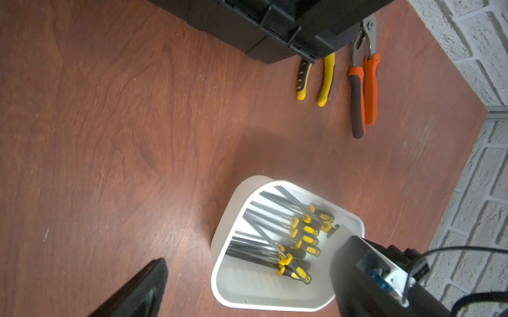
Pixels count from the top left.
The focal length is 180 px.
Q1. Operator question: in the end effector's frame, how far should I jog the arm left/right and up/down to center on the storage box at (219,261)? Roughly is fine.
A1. 3 centimetres left; 10 centimetres down

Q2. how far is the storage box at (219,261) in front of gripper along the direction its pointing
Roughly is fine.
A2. Around 7 centimetres

